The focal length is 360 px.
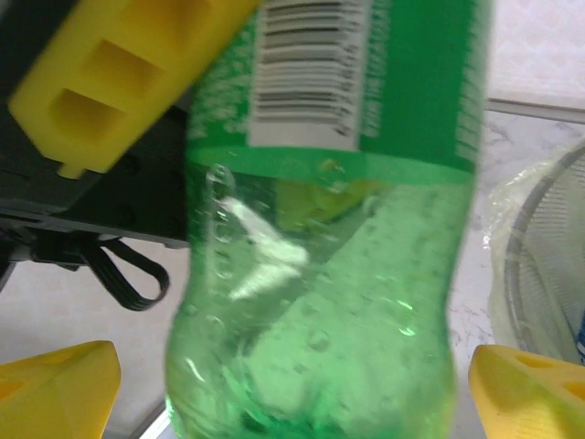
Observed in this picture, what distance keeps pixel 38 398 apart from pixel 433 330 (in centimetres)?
7.8

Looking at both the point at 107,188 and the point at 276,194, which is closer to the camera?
the point at 276,194

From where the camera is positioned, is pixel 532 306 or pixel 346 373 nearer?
pixel 346 373

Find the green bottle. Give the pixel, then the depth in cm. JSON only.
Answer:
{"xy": [320, 302], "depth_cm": 7.0}

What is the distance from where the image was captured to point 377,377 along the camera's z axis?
74 mm

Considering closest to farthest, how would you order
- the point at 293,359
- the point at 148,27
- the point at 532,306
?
the point at 148,27, the point at 293,359, the point at 532,306

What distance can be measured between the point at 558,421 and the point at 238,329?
61 mm

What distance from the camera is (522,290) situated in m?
0.212

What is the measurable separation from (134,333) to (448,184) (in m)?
0.697

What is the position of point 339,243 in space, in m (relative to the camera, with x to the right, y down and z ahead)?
(0.009, 0.004, 0.066)

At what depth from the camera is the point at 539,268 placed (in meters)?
0.238

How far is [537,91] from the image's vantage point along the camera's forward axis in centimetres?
61.9

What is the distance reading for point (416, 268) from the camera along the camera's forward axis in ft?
0.230

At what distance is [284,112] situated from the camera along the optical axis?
5.6cm

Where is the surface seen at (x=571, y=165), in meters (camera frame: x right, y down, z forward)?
(0.184, -0.038, 0.234)

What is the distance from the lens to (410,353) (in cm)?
7.5

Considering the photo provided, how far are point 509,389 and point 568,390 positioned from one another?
0.041 feet

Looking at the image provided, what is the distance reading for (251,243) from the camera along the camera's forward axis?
0.070 metres
